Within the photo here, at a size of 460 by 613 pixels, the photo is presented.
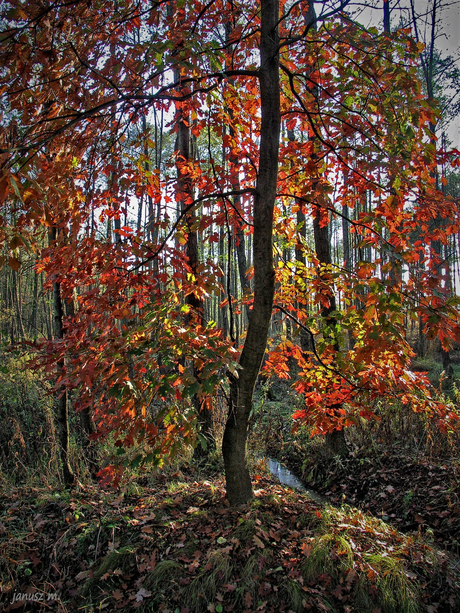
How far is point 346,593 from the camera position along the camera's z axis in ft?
8.38

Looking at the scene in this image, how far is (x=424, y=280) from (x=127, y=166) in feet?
8.78

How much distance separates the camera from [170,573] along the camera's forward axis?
2684mm

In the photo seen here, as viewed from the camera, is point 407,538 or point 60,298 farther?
point 60,298

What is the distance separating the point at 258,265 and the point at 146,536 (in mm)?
2777

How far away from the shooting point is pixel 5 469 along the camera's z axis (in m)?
4.80

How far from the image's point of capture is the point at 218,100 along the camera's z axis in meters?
2.83

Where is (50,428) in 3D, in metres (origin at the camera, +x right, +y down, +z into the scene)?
(-2.83, 1.92, 5.04)

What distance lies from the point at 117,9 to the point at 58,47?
0.71 m

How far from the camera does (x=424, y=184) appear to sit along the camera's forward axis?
2.70m

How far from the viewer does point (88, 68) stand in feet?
6.69

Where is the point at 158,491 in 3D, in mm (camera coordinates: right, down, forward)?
(-907, 2355, 4062)

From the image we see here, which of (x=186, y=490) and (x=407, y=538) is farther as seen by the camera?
(x=186, y=490)

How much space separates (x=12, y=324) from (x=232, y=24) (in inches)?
451

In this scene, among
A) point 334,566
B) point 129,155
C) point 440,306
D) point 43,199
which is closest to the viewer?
point 43,199

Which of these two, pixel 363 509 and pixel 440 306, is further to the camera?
pixel 363 509

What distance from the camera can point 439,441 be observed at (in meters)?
5.15

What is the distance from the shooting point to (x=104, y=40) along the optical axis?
8.43ft

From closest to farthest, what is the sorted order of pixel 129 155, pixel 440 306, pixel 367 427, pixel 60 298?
pixel 440 306 < pixel 129 155 < pixel 60 298 < pixel 367 427

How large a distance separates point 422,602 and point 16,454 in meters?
5.13

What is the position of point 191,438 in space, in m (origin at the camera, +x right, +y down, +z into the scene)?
(-0.28, 0.95, 2.29)

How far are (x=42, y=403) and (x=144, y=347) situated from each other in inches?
185

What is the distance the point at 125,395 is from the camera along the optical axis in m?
2.09
